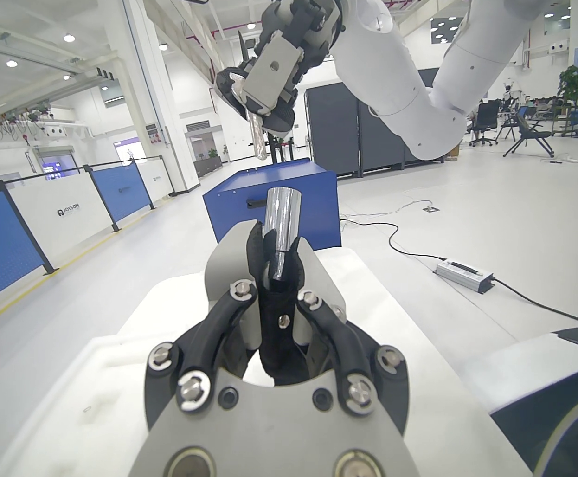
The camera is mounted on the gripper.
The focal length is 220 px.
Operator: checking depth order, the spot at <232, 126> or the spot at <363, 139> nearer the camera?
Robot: The spot at <363, 139> is closest.
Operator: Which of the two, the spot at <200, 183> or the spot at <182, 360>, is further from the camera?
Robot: Looks like the spot at <200, 183>.
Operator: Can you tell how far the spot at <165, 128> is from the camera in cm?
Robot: Depth: 495 cm.
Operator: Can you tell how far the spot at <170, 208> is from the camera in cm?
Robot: It's about 467 cm away.
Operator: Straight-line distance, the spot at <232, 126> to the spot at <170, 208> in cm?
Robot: Roughly 354 cm.
